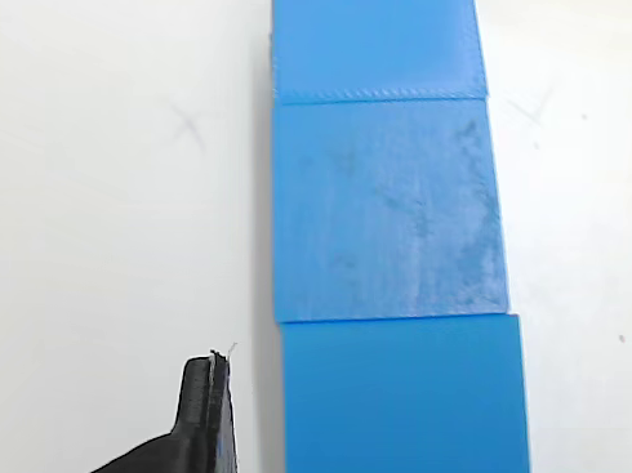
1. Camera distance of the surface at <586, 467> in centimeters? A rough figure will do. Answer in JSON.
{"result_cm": 21}
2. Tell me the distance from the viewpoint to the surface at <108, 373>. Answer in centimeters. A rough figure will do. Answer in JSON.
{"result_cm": 23}
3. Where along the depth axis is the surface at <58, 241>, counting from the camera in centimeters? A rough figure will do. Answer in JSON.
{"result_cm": 24}
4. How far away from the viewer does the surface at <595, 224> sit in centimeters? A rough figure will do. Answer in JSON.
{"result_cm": 24}
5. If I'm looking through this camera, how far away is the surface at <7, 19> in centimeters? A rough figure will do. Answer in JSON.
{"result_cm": 26}
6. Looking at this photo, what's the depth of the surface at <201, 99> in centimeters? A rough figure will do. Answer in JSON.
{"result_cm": 25}
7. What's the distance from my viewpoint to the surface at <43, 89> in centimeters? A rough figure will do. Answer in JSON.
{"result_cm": 25}
